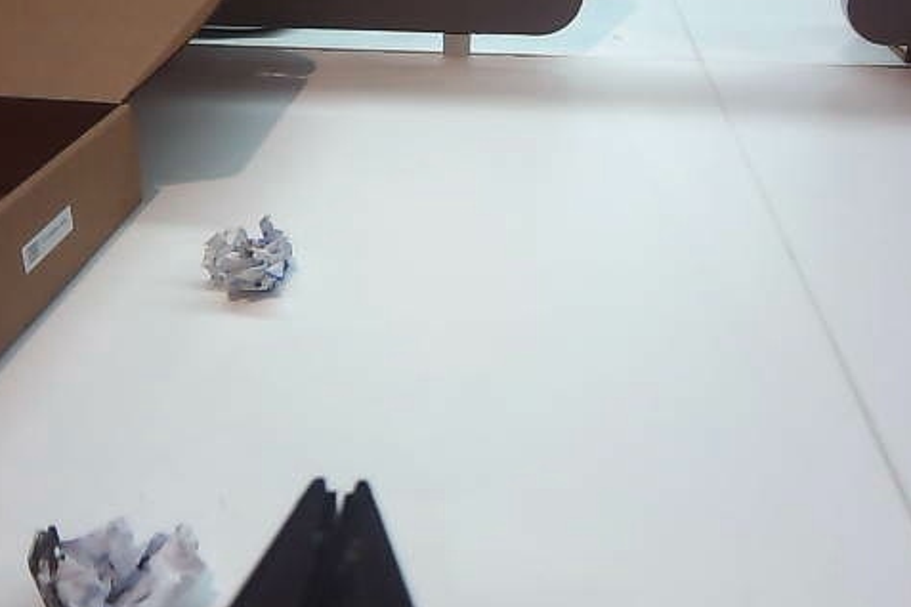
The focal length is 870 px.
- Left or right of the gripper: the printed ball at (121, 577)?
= left
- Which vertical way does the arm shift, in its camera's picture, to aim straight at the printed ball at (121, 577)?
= down
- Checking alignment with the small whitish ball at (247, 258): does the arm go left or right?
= left
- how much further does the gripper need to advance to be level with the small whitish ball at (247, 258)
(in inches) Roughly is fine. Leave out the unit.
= 10
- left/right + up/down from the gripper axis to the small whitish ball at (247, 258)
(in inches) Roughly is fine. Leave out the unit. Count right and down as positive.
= (-3, 6)
